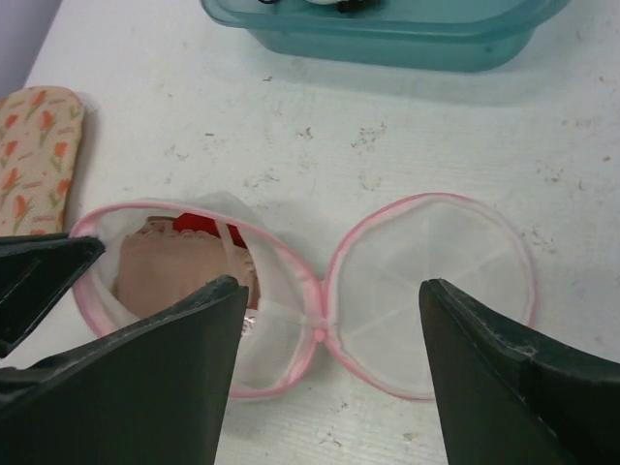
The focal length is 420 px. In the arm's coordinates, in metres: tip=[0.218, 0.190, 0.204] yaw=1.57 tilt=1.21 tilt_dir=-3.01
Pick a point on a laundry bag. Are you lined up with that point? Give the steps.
Laundry bag: pixel (437, 236)
Going straight down, the gripper lands at: (422, 330)
Offset right in the picture ≈ 0.018 m
Offset up in the picture ≈ 0.077 m
Picture right, in the arm's axes = (cos(yaw), sin(yaw)) = (cos(1.57), sin(1.57)) = (0.001, 1.000)
Picture up, in the arm's axes = (-sin(yaw), cos(yaw)) = (-1.000, 0.001)
Move = offset right × picture right + offset up × picture up = 0.018 × (0.001, 1.000) + 0.077 × (-1.000, 0.001) = (-0.077, 0.018) m
Goal = tip + move = (0.218, 0.190) + (-0.077, 0.018) = (0.141, 0.208) m
Distance to move = √((-0.077)² + 0.018²) = 0.079 m
Lined up (within 0.02 m)? 0.079 ≥ 0.02, so no
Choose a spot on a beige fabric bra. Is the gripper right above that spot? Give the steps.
Beige fabric bra: pixel (171, 261)
Going straight down, the gripper lands at: (422, 330)
Offset right in the picture ≈ -0.177 m
Offset up in the picture ≈ 0.051 m
Picture right, in the arm's axes = (cos(yaw), sin(yaw)) = (cos(1.57), sin(1.57)) = (0.001, 1.000)
Picture up, in the arm's axes = (-sin(yaw), cos(yaw)) = (-1.000, 0.001)
Move = offset right × picture right + offset up × picture up = -0.177 × (0.001, 1.000) + 0.051 × (-1.000, 0.001) = (-0.051, -0.177) m
Goal = tip + move = (0.218, 0.190) + (-0.051, -0.177) = (0.167, 0.013) m
Distance to move = √((-0.051)² + (-0.177)²) = 0.184 m
Lined up (within 0.02 m)? 0.184 ≥ 0.02, so no
